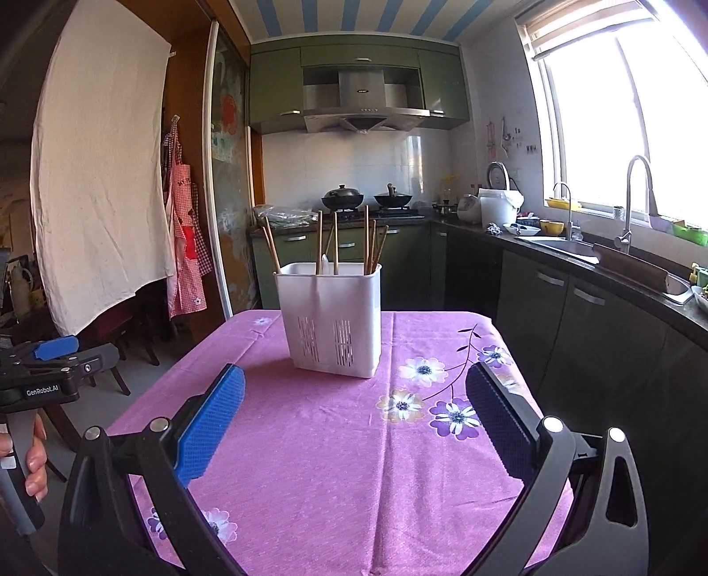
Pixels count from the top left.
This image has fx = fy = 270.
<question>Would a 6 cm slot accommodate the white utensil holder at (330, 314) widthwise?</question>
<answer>no</answer>
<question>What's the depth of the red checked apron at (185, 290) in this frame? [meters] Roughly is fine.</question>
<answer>1.20 m</answer>
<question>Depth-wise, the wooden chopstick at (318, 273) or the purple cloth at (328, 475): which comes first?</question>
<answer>the purple cloth</answer>
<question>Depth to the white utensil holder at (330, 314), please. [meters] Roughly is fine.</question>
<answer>0.36 m</answer>
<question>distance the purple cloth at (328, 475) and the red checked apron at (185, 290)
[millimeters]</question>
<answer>1276 mm</answer>
